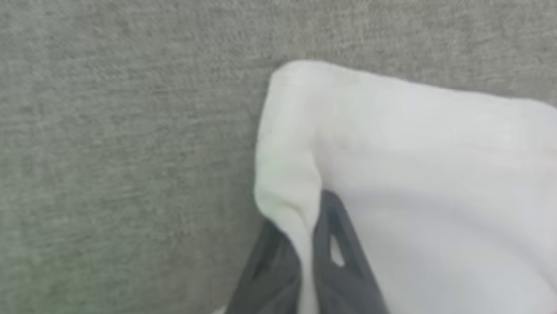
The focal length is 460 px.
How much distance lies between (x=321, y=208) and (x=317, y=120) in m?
0.022

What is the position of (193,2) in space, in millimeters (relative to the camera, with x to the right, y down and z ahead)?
(-19, -35, 109)

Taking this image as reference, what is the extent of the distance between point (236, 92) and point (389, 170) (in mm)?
40

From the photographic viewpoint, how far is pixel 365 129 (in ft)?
0.357

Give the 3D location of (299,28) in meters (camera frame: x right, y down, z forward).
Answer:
(0.005, -0.030, 0.111)

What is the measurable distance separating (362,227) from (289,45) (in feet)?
0.151

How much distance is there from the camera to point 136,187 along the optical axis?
105 millimetres

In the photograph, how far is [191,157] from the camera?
0.107 metres

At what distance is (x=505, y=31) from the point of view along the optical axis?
11.6 cm

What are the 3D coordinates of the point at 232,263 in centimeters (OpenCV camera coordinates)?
(-1.0, 2.4, 10.7)

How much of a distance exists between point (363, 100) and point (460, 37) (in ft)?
0.103

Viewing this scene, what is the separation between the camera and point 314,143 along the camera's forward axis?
10.7 centimetres

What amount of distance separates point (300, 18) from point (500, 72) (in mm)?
54

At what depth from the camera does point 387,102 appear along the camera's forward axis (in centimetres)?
11.0

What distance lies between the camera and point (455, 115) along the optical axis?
0.368 feet

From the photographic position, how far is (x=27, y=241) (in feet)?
0.337

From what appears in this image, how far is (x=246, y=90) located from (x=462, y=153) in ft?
0.182

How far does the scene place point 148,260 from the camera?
0.105 metres
